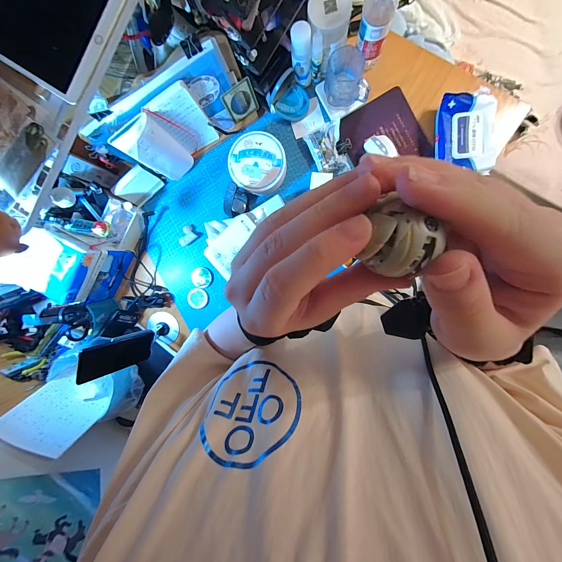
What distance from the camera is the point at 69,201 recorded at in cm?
52.6

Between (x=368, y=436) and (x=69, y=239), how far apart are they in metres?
0.741

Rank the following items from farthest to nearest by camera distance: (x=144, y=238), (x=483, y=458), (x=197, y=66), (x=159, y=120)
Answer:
(x=144, y=238) > (x=159, y=120) > (x=197, y=66) > (x=483, y=458)

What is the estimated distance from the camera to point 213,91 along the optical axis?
557 millimetres

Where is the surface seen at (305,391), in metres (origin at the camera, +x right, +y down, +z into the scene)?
(0.023, 0.103, 0.240)

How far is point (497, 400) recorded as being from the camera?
0.785 feet

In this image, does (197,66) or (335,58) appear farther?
(335,58)

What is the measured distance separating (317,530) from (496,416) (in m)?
0.172

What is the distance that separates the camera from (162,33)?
37.9 cm

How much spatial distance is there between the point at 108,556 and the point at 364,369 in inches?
9.50

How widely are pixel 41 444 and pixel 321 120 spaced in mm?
977

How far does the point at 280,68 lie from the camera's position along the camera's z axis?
617mm

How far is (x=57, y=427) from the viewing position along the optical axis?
1.924ft

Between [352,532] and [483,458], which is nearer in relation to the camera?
[352,532]

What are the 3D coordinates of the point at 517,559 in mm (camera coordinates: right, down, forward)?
(132, 155, 144)

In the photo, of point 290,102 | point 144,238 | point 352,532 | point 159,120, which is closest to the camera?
point 352,532

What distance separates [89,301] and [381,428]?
0.753 m

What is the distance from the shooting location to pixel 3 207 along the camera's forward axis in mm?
380

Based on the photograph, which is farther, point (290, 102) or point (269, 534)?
point (290, 102)

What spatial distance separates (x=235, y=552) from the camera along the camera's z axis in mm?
155

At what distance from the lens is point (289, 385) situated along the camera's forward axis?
23.9cm

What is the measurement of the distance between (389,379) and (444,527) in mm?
112

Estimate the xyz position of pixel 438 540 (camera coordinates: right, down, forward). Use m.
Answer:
(0.093, 0.153, 0.152)
